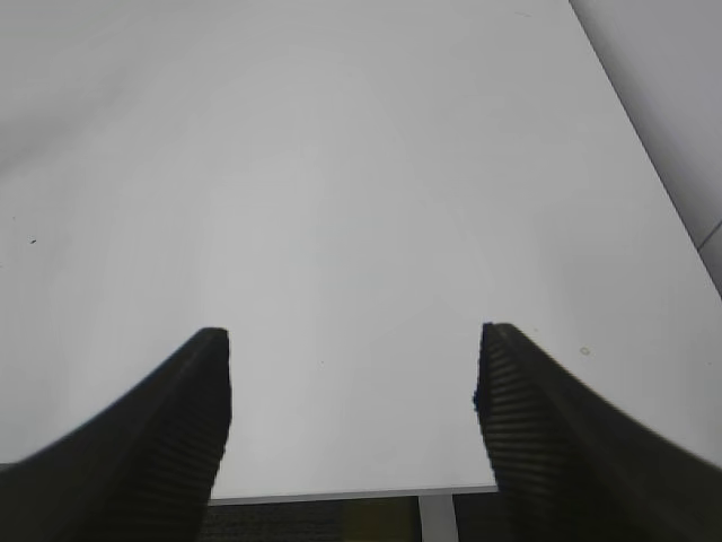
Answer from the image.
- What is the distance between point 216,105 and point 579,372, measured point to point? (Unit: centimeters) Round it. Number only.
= 39
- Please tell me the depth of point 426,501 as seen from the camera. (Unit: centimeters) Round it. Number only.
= 36
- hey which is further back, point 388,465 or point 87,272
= point 87,272
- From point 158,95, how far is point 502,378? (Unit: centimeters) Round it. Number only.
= 51
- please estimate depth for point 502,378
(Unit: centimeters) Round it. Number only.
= 11
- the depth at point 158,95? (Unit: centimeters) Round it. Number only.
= 53
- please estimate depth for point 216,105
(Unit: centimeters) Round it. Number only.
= 53
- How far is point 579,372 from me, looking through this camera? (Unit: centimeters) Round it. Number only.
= 39
